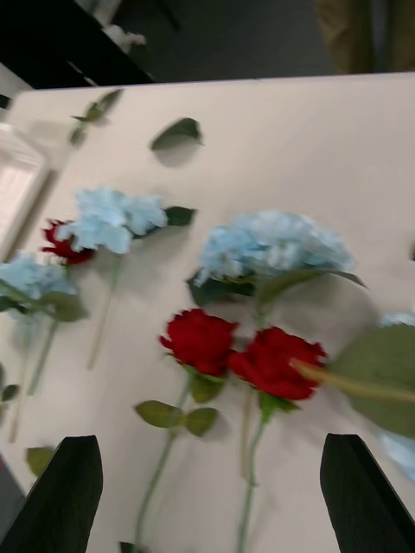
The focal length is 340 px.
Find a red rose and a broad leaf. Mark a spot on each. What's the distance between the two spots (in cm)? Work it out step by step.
Red rose: at (207, 344), depth ≈ 35.4 cm
Broad leaf: at (155, 413), depth ≈ 39.3 cm
Gap across the image ≈ 10.6 cm
Depth gap = 39.3 − 35.4 = 3.9 cm
Distance = √(gap across the image² + depth gap²) = √(10.6² + 3.9²) = 11.3 cm
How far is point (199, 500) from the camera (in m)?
0.371
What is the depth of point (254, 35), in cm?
161.9
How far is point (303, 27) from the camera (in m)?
1.465
